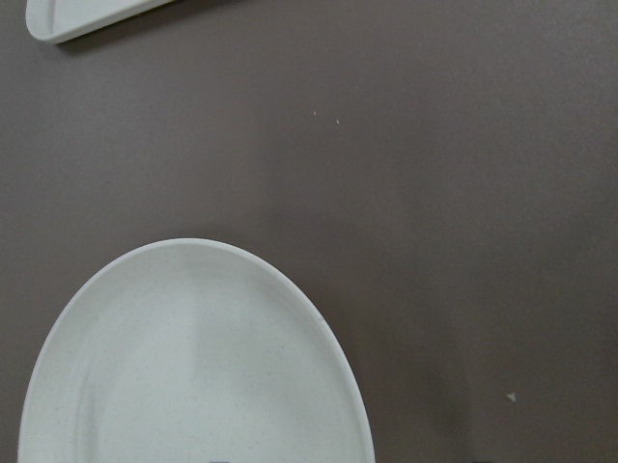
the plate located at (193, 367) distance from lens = 23.0 cm
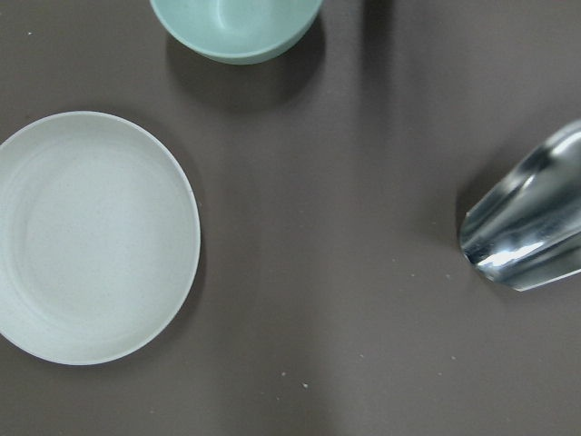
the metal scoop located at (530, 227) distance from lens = 30.4 cm
